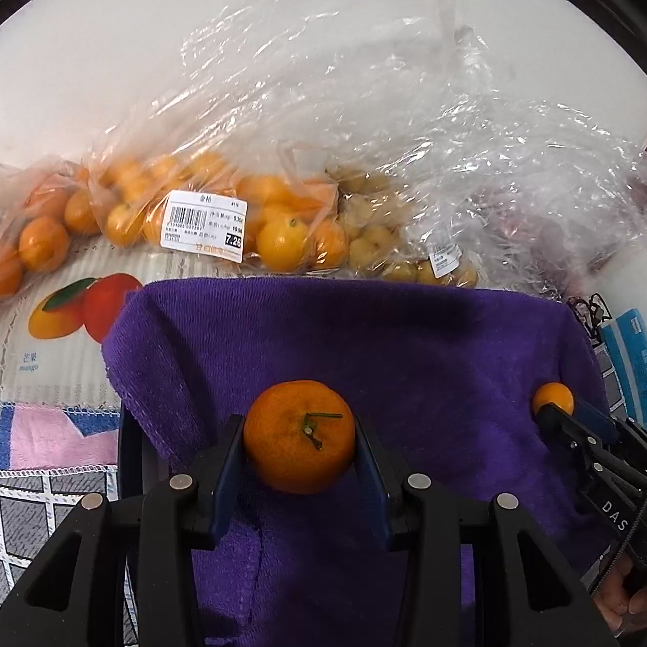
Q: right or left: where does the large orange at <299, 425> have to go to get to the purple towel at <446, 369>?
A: right
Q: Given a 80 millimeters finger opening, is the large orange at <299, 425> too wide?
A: no
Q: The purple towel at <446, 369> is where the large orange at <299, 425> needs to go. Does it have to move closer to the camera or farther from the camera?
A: farther
